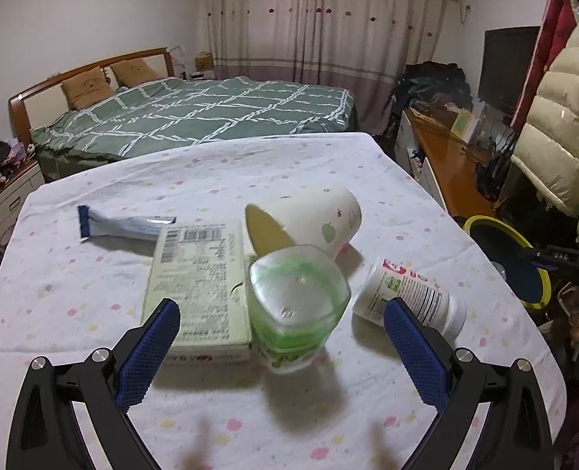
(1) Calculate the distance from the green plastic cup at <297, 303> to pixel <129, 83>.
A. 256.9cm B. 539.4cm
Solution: A
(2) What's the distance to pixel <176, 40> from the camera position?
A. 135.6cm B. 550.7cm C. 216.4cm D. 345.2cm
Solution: C
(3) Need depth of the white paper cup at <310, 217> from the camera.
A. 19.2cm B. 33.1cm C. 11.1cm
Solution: A
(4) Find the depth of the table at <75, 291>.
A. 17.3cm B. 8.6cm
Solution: A
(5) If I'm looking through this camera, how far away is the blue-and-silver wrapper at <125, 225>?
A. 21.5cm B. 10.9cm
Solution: A
